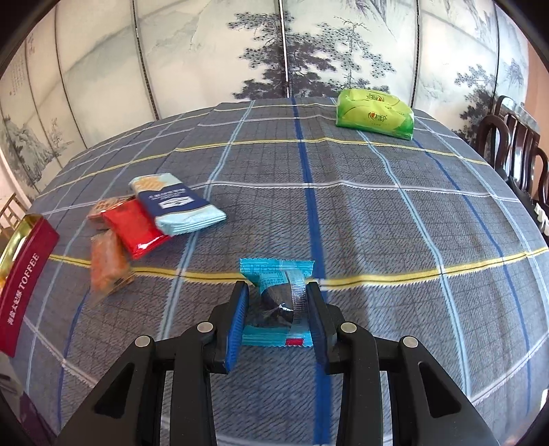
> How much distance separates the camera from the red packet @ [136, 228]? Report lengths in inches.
6.1 in, roughly.
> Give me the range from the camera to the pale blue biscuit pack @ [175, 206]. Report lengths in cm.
It's about 16.4 cm away.
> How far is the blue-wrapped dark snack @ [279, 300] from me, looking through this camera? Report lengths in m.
It's 0.104 m away.
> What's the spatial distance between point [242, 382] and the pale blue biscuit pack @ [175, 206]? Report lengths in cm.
About 14.3 cm.
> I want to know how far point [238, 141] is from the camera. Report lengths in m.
Estimated at 0.298 m.
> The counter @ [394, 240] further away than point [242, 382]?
yep
